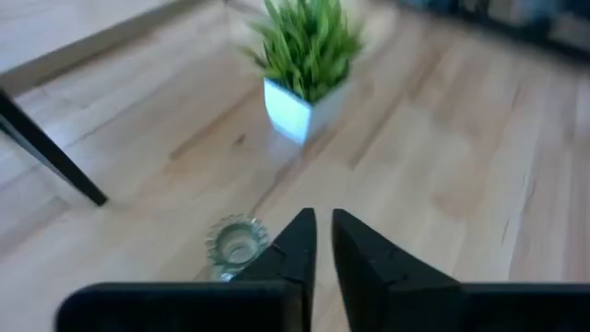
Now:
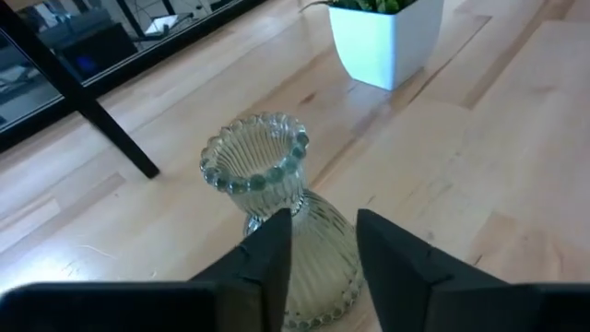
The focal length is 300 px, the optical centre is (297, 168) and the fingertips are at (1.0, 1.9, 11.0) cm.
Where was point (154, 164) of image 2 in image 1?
[101, 191]
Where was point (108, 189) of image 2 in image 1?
[51, 215]
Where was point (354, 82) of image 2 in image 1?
[275, 132]
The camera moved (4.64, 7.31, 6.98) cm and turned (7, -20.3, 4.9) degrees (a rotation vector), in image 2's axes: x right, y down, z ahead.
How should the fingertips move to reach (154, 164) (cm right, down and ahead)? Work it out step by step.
Match in image 1: (101, 191)
Lens distortion: small
Without the rotation = (101, 191) rotated by (-7, 20.3, -4.9) degrees = (230, 233)
Disparity in x = 230 - 154 = 76 px
Pixels from centre = 230 - 297 = -67 px
Depth = (focal length * move right - pixels from centre * move ahead) / disparity = (300 * 4.64 - (-67) * 6.98) / 76 = (1392 - (-467.66)) / 76 = 1859.66 / 76 = 24.5 cm
Right of the camera = (x - centre x) * depth / focal length = (154 - 297) * 24.5 / 300 = -11.7 cm
Down from the camera = (y - centre y) * depth / focal length = (164 - 168) * 24.5 / 300 = -0.3 cm
From the fingertips = (right, down, depth) - fingertips = (-11.7, -0.3, 24.5) - (1.0, 1.9, 11.0) = (-12.7, -2.2, 13.5) cm
Would the fingertips close on that exact spot? no
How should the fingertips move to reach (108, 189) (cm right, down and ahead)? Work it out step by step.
Match in image 1: (51, 215)
Lens distortion: small
Without the rotation = (51, 215) rotated by (-7, 20.3, -4.9) degrees = (195, 255)
Disparity in x = 195 - 108 = 87 px
Pixels from centre = 195 - 297 = -102 px
Depth = (focal length * move right - pixels from centre * move ahead) / disparity = (300 * 4.64 - (-102) * 6.98) / 87 = (1392 - (-711.96)) / 87 = 2103.96 / 87 = 24.2 cm
Right of the camera: about -15.5 cm
Down from the camera: about 1.7 cm
From the fingertips = (right, down, depth) - fingertips = (-15.5, 1.7, 24.2) - (1.0, 1.9, 11.0) = (-16.5, -0.2, 13.2) cm
Would the fingertips close on that exact spot? no
